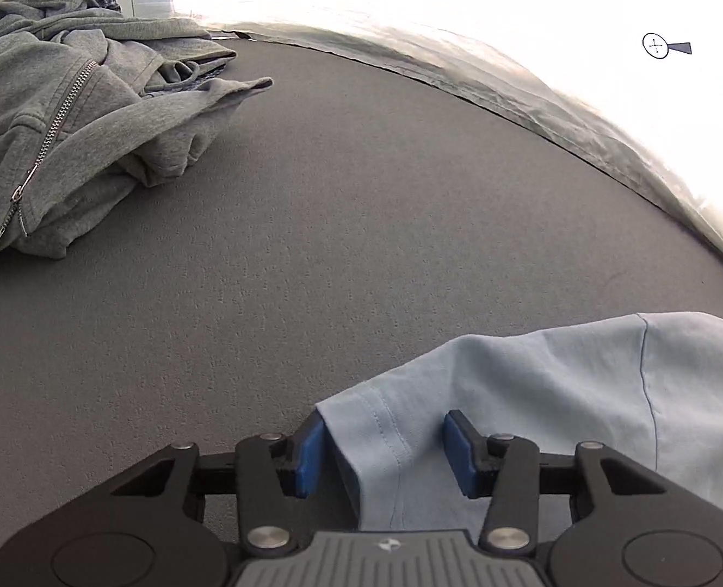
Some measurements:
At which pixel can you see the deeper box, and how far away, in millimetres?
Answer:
No deeper box in this image
Distance of the dark grey table seen at x=333, y=254 from the lens? [millimetres]
Answer:
225
